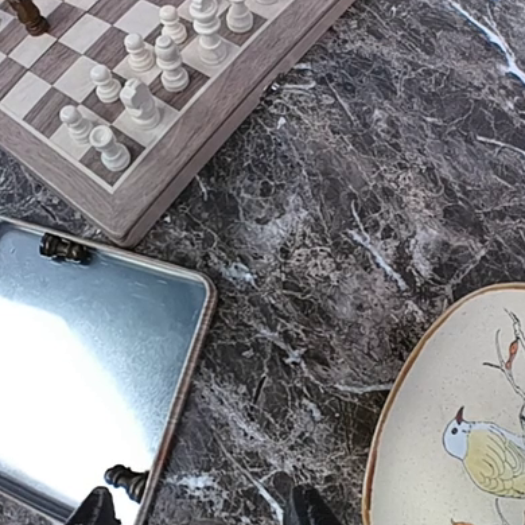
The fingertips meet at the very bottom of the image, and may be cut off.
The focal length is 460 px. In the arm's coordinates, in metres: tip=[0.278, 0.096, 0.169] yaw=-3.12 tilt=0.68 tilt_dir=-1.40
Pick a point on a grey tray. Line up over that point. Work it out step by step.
Grey tray: at (61, 364)
Spot straight below the gripper: (237, 430)
Gap right in the image: about -0.106 m
Gap up in the image: about 0.037 m
Image right, in the arm's axes = (cos(yaw), sin(yaw)) = (cos(-3.12), sin(-3.12)) = (-1.000, -0.022)
Image up, in the arm's axes = (-sin(yaw), cos(yaw)) = (0.022, -1.000)
Move = gap right * image right + gap up * image up = -0.106 * (-1.000, -0.022) + 0.037 * (0.022, -1.000) = (0.107, -0.035) m
New position = tip + move = (0.278, 0.096) + (0.107, -0.035) = (0.385, 0.061) m
Length of the move = sqrt(0.107^2 + (-0.035)^2) = 0.113 m
Lined up before moving (within 0.02 m)? 0.113 >= 0.02, so no
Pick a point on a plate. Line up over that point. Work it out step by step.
Plate: at (501, 492)
Spot straight below the gripper: (237, 430)
Gap right in the image: about 0.156 m
Gap up in the image: about -0.047 m
Image right, in the arm's axes = (cos(yaw), sin(yaw)) = (cos(-3.12), sin(-3.12)) = (-1.000, -0.022)
Image up, in the arm's axes = (-sin(yaw), cos(yaw)) = (0.022, -1.000)
Move = gap right * image right + gap up * image up = 0.156 * (-1.000, -0.022) + (-0.047) * (0.022, -1.000) = (-0.157, 0.044) m
New position = tip + move = (0.278, 0.096) + (-0.157, 0.044) = (0.121, 0.140) m
Length of the move = sqrt((-0.157)^2 + 0.044^2) = 0.163 m
Lined up before moving (within 0.02 m)? 0.163 >= 0.02, so no
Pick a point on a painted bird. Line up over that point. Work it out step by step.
Painted bird: at (496, 455)
Spot straight below the gripper: (237, 430)
Gap right in the image: about 0.152 m
Gap up in the image: about -0.024 m
Image right, in the arm's axes = (cos(yaw), sin(yaw)) = (cos(-3.12), sin(-3.12)) = (-1.000, -0.022)
Image up, in the arm's axes = (-sin(yaw), cos(yaw)) = (0.022, -1.000)
Move = gap right * image right + gap up * image up = 0.152 * (-1.000, -0.022) + (-0.024) * (0.022, -1.000) = (-0.153, 0.021) m
New position = tip + move = (0.278, 0.096) + (-0.153, 0.021) = (0.125, 0.117) m
Length of the move = sqrt((-0.153)^2 + 0.021^2) = 0.154 m
Lined up before moving (within 0.02 m)? 0.154 >= 0.02, so no
